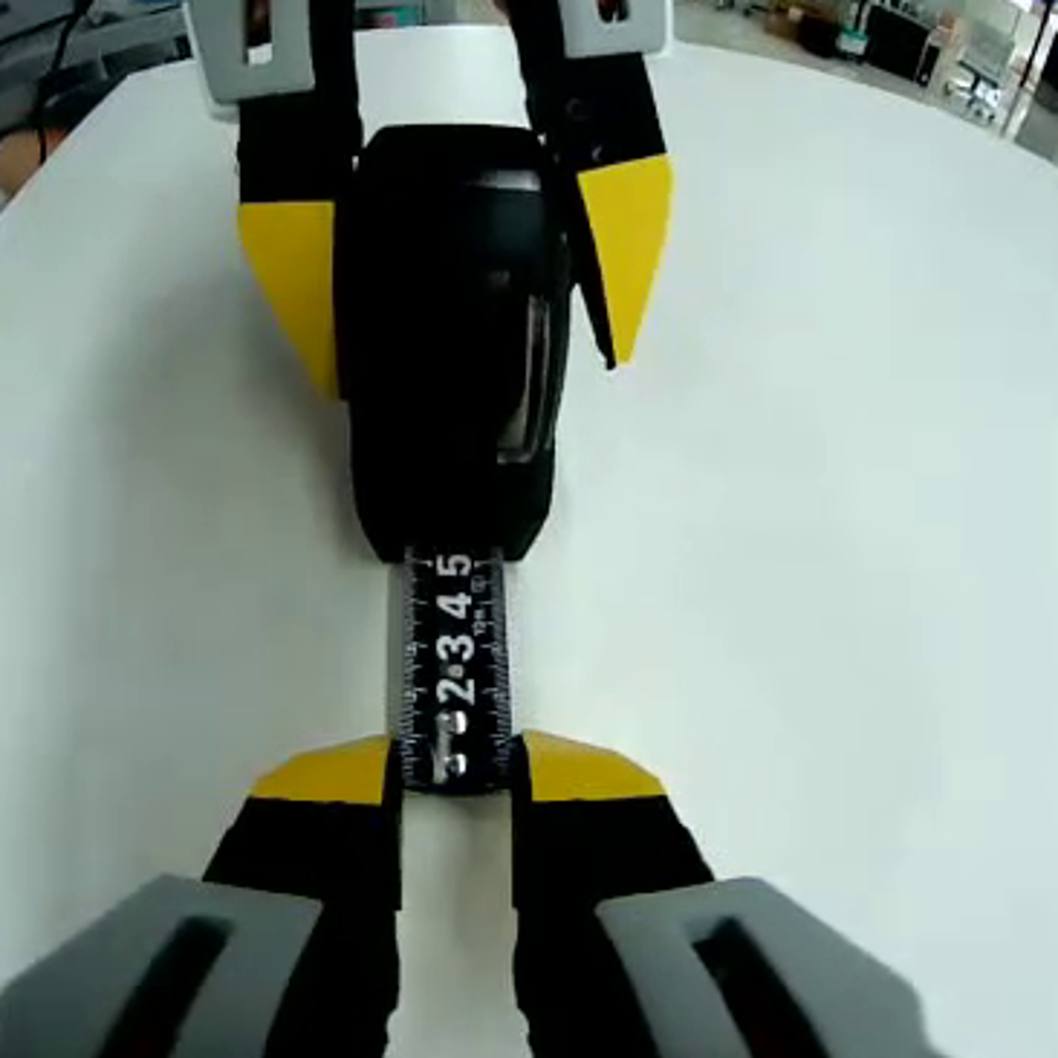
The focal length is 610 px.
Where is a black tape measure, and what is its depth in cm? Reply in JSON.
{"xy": [455, 646], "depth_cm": 12.6}
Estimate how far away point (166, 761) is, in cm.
11.9
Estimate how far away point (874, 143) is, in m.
0.346
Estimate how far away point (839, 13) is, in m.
2.865
